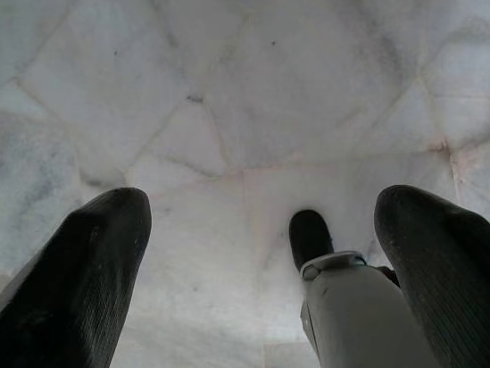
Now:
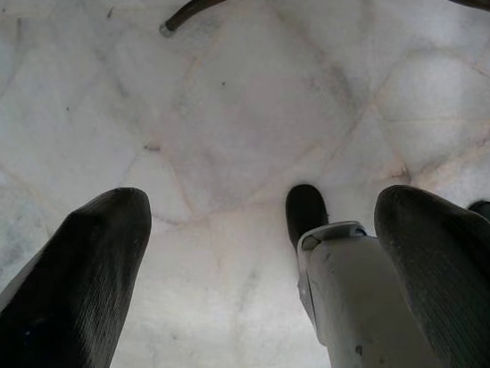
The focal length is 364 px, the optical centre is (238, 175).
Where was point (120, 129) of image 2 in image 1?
[165, 77]
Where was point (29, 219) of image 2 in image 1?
[64, 157]
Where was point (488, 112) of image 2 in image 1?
out of view
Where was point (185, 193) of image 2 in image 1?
[222, 146]
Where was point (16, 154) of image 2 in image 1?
[58, 92]
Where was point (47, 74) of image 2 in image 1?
[99, 18]
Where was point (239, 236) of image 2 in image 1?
[272, 193]
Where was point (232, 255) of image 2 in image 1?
[263, 212]
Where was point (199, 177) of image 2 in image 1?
[238, 131]
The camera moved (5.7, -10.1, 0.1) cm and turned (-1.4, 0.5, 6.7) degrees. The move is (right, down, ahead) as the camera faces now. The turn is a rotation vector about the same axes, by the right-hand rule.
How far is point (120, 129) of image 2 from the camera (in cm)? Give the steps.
Match in image 1: (165, 77)
Lens distortion: small
Without the rotation = (165, 77) rotated by (1.4, -0.5, -6.7) degrees = (150, 77)
Shift in y = 77 - 129 = -52 px
Pixels from centre = 77 - 175 = -98 px
Depth = (focal length · move down - pixels from centre · move ahead) / shift = (364 · (-10.1) - (-98) · 0.1) / (-52) = (-3676.4 - (-9.8)) / (-52) = -3666.6 / (-52) = 70.5 cm
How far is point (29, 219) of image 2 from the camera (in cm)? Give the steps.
Match in image 1: (64, 157)
Lens distortion: small
Without the rotation = (64, 157) rotated by (1.4, -0.5, -6.7) degrees = (59, 169)
Shift in y = 169 - 219 = -50 px
Pixels from centre = 169 - 175 = -6 px
Depth = (focal length · move down - pixels from centre · move ahead) / shift = (364 · (-10.1) - (-6) · 0.1) / (-50) = (-3676.4 - (-0.6)) / (-50) = -3675.8 / (-50) = 73.5 cm
